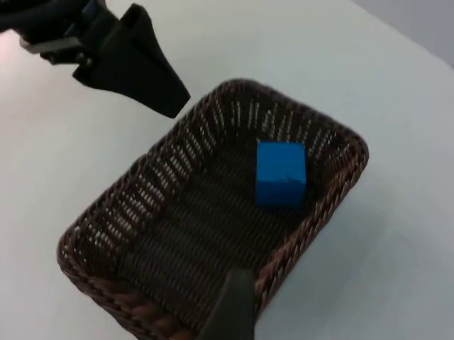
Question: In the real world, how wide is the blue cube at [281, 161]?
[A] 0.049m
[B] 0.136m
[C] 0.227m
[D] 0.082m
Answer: [A] 0.049m

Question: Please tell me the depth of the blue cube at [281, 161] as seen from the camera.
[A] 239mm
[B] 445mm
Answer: [B] 445mm

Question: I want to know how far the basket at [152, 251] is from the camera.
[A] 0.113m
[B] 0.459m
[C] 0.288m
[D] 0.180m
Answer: [B] 0.459m

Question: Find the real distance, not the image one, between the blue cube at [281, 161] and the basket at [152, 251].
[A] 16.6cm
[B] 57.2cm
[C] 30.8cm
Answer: [A] 16.6cm

